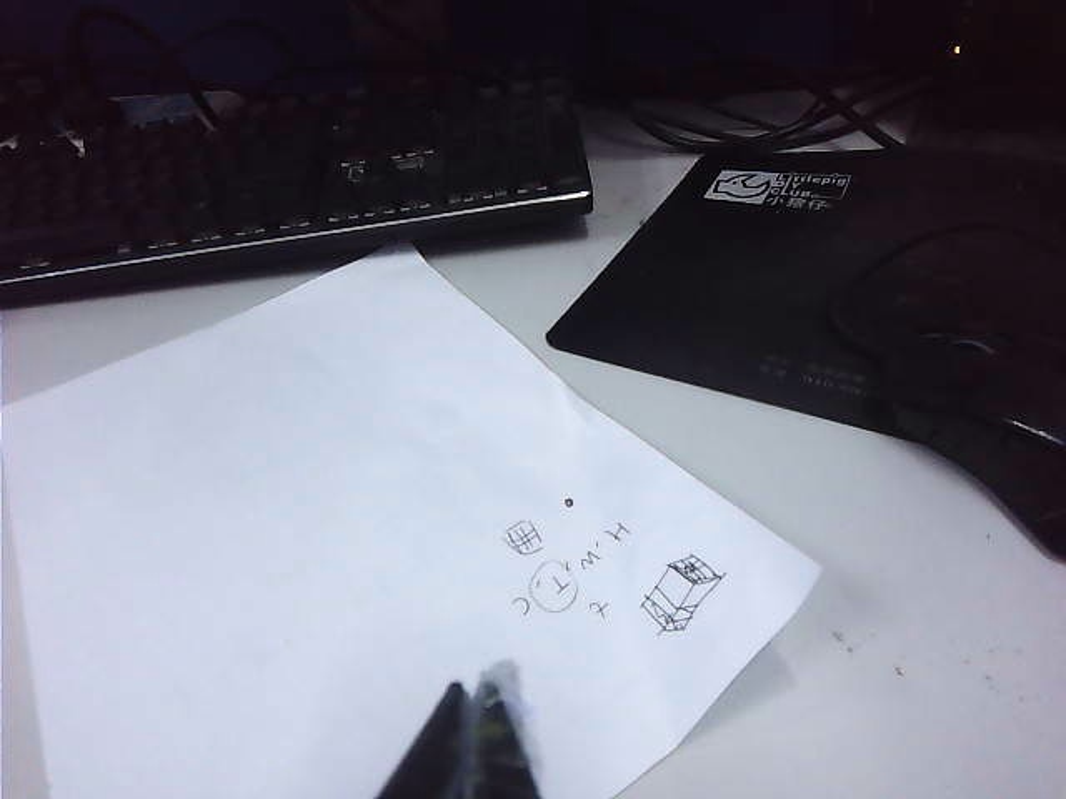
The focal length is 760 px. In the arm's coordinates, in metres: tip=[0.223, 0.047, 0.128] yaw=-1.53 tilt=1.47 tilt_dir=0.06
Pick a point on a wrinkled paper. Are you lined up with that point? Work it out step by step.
Wrinkled paper: pixel (335, 515)
Where the gripper would land if lowered straight down: below the picture
Gap right in the picture ~ -0.083 m
Gap up in the picture ~ 0.138 m
Picture right, in the arm's axes = (cos(yaw), sin(yaw)) = (cos(-1.53), sin(-1.53)) = (0.041, -0.999)
Picture up, in the arm's axes = (-sin(yaw), cos(yaw)) = (0.999, 0.041)
Move = gap right * picture right + gap up * picture up = -0.083 * (0.041, -0.999) + 0.138 * (0.999, 0.041) = (0.134, 0.089) m
New position = tip + move = (0.223, 0.047) + (0.134, 0.089) = (0.357, 0.136) m
Length of the move = sqrt(0.134**2 + 0.089**2) = 0.161 m
Lined up (within 0.02 m)? 0.161 >= 0.02, so no
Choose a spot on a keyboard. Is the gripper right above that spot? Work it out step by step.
Keyboard: pixel (282, 175)
Where the gripper would land if lowered straight down: below the picture
Gap right in the picture ~ -0.150 m
Gap up in the picture ~ 0.348 m
Picture right, in the arm's axes = (cos(yaw), sin(yaw)) = (cos(-1.53), sin(-1.53)) = (0.041, -0.999)
Picture up, in the arm's axes = (-sin(yaw), cos(yaw)) = (0.999, 0.041)
Move = gap right * picture right + gap up * picture up = -0.150 * (0.041, -0.999) + 0.348 * (0.999, 0.041) = (0.342, 0.164) m
New position = tip + move = (0.223, 0.047) + (0.342, 0.164) = (0.565, 0.211) m
Length of the move = sqrt(0.342**2 + 0.164**2) = 0.379 m
Lined up (within 0.02 m)? 0.379 >= 0.02, so no
